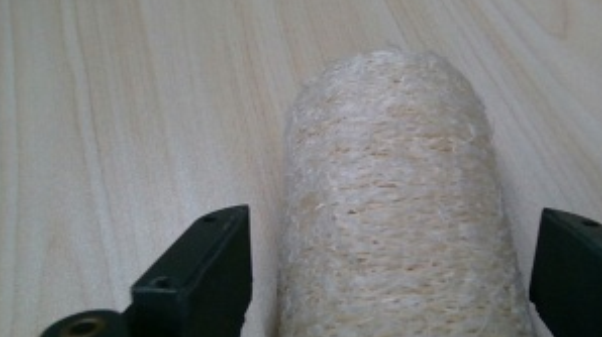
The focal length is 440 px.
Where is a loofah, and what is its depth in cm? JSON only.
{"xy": [390, 253], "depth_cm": 7.0}
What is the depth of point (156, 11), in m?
0.156
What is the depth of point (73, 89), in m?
0.145
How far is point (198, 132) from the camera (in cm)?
13.6
